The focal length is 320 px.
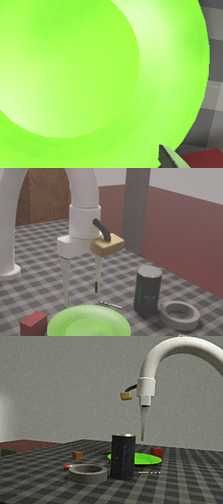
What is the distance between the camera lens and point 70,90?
9.13 inches

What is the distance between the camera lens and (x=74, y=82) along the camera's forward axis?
231mm

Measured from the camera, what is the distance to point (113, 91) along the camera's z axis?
237 mm

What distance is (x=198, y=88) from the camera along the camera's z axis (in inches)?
9.06

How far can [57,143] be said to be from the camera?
23.8 cm

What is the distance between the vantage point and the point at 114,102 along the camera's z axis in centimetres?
23.9

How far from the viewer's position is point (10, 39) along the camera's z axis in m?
0.217

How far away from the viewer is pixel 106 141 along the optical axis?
241 mm
